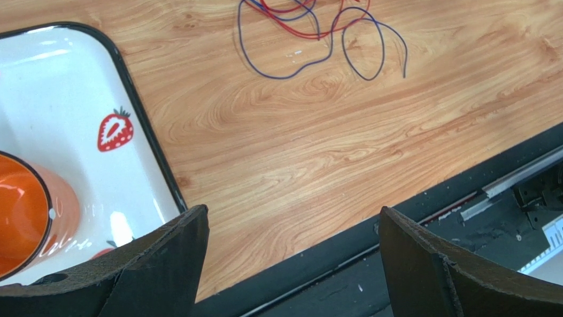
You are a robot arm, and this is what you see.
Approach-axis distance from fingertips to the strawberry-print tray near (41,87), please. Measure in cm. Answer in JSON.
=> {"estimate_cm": 17.6}
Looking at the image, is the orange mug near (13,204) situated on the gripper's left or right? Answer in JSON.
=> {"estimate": "left"}
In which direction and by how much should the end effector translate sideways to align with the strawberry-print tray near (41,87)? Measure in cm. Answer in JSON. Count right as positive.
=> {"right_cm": -23.1}
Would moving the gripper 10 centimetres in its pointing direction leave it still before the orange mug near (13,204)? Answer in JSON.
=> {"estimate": false}
